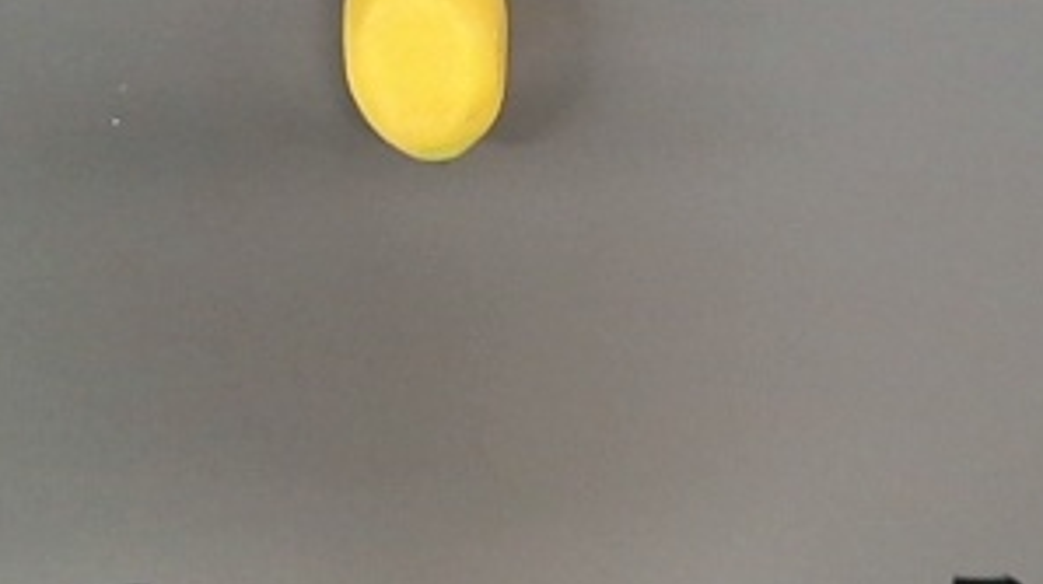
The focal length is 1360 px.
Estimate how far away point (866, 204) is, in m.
0.56
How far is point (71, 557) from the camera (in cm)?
62.8
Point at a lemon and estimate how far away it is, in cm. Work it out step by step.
Position in the image: (428, 12)
Opposite edges: (344, 40), (505, 40)
Size in the image = 505 - 344 = 161 px
Physical size ≈ 5.9 cm
Distance from the camera = focal length × physical size / size in the image = 1360 × 5.9 / 161 = 49.8 cm
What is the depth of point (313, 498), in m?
0.61
